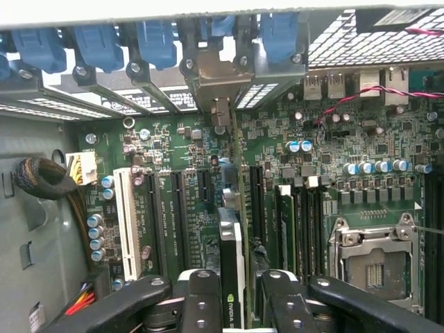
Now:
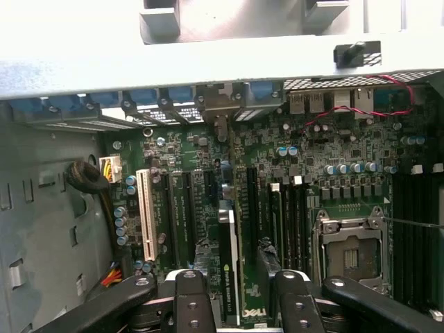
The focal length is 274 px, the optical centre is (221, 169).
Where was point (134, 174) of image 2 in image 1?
[111, 174]
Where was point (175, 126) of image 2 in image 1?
[163, 115]
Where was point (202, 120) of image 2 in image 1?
[196, 107]
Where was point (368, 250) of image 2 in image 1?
[395, 265]
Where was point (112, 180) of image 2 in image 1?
[83, 182]
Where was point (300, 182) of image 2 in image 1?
[315, 183]
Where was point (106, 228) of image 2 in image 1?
[78, 240]
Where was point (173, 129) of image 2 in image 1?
[159, 119]
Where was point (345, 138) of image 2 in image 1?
[369, 130]
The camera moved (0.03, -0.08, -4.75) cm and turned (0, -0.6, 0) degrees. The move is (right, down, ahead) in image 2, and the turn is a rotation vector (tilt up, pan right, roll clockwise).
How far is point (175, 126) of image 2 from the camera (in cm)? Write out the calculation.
Same point in image 1: (163, 115)
Lens distortion: small
Without the rotation = (163, 115) rotated by (0, 0.6, 0) degrees = (166, 115)
Disparity in y = 115 - 126 = -11 px
Pixels from centre = 115 - 169 = -54 px
Depth = (focal length · move down - pixels from centre · move ahead) / disparity = (274 · (-0.08) - (-54) · (-4.75)) / (-11) = (-21.92 - 256.5) / (-11) = -278.42 / (-11) = 25.3 cm
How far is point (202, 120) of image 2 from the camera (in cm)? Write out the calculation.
Same point in image 1: (196, 107)
Lens distortion: small
Without the rotation = (196, 107) rotated by (0, 0.6, 0) degrees = (199, 107)
Disparity in y = 107 - 120 = -13 px
Pixels from centre = 107 - 169 = -62 px
Depth = (focal length · move down - pixels from centre · move ahead) / disparity = (274 · (-0.08) - (-62) · (-4.75)) / (-13) = (-21.92 - 294.5) / (-13) = -316.42 / (-13) = 24.3 cm
